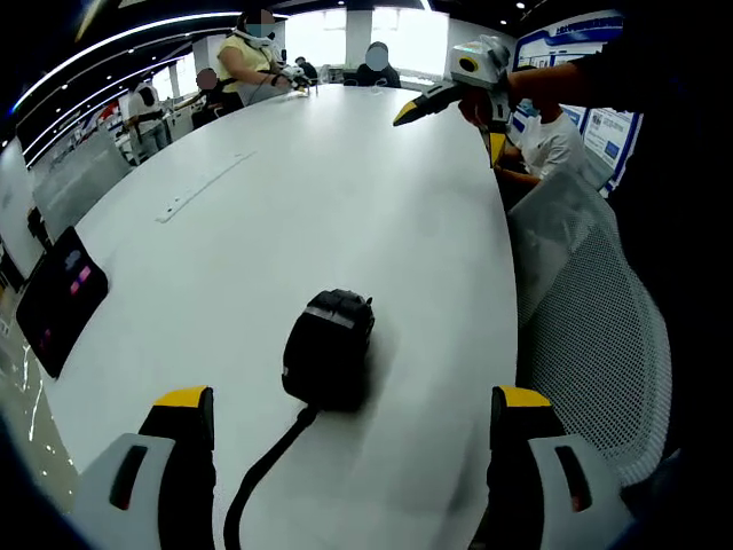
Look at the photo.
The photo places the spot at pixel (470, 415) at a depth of 18.8 cm.
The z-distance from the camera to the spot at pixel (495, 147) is 22.6 cm.
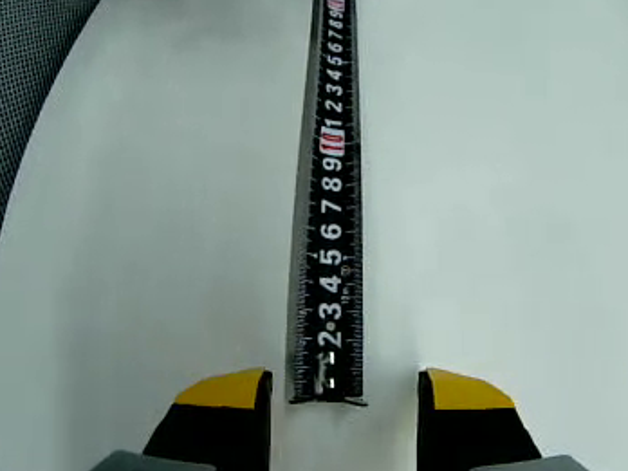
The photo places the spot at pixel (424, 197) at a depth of 15.7 cm.
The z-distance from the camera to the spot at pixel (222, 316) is 14.5 cm.
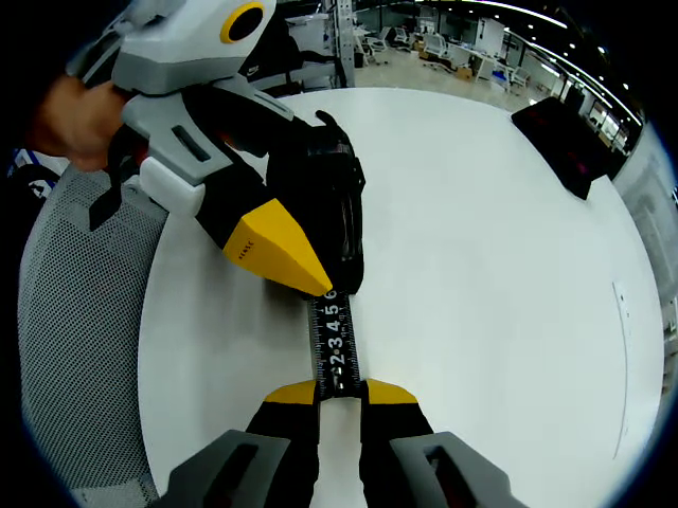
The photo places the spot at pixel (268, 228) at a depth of 9.2 cm.
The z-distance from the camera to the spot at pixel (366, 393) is 9.3 cm.
